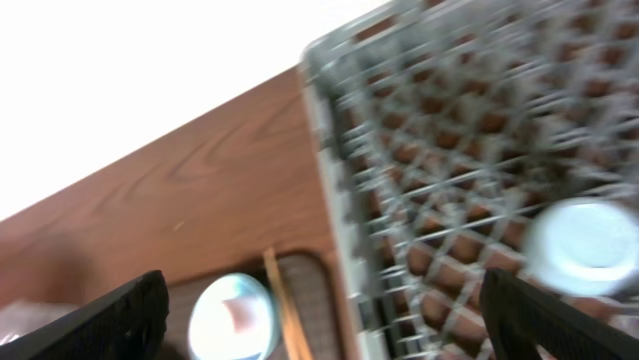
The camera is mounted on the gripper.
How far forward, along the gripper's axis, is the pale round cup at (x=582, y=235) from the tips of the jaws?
11.1 cm

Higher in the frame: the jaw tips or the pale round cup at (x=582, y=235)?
the pale round cup at (x=582, y=235)

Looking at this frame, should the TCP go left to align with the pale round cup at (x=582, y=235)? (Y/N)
N

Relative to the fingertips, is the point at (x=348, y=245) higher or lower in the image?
higher

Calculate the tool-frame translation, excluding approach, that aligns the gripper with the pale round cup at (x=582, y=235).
17.9 cm right, 5.4 cm down

